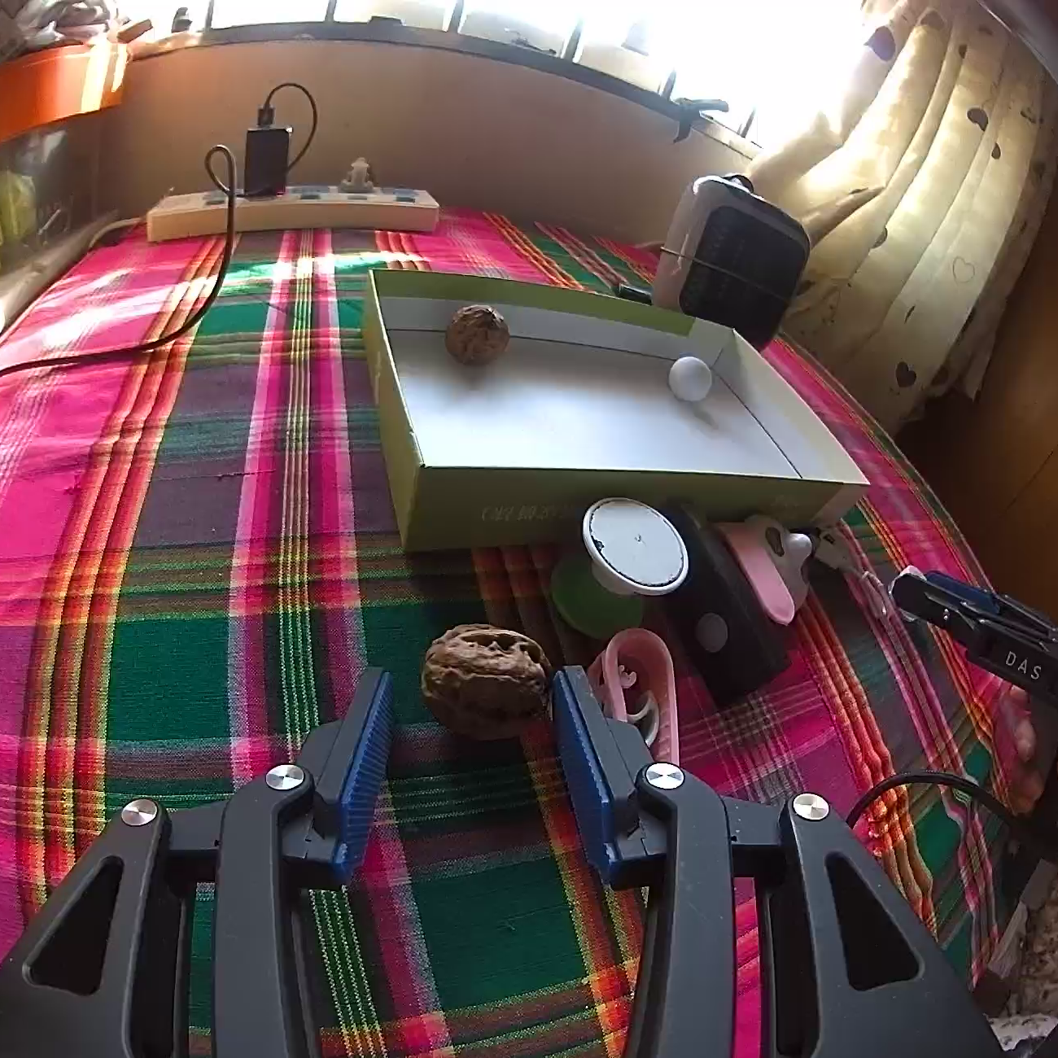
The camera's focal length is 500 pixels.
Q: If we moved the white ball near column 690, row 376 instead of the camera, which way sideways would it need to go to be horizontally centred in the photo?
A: left
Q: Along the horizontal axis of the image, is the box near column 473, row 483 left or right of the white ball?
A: left
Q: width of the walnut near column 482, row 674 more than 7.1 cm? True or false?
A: false
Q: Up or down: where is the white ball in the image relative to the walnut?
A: up
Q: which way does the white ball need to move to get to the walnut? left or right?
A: left
